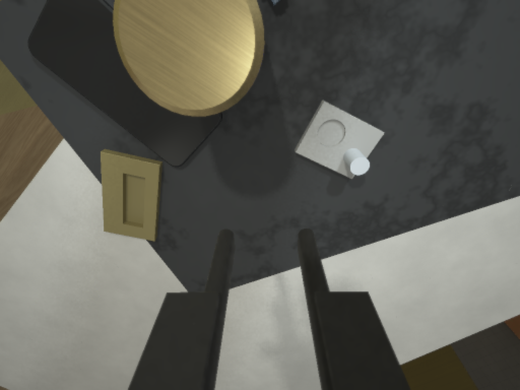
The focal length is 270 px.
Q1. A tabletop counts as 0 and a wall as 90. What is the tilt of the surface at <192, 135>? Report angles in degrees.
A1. 0

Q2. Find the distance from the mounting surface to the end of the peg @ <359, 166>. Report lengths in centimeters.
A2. 2.4

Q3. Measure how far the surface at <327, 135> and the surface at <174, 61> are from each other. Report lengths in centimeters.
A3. 16.8

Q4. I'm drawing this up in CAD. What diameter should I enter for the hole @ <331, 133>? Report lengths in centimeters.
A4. 2.6

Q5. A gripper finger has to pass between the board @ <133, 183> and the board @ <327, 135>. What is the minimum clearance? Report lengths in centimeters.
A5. 13.2

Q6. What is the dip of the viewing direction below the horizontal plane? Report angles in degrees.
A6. 62

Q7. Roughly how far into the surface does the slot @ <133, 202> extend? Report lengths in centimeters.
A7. 0.7

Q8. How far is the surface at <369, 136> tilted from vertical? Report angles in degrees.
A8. 90

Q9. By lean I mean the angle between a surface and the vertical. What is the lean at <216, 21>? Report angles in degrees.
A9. 90

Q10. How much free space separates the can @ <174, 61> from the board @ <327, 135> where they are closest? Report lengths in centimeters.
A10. 6.3

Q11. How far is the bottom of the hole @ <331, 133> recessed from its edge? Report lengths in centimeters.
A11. 0.3

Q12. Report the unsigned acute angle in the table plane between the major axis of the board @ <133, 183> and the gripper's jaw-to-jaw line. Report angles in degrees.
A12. 75

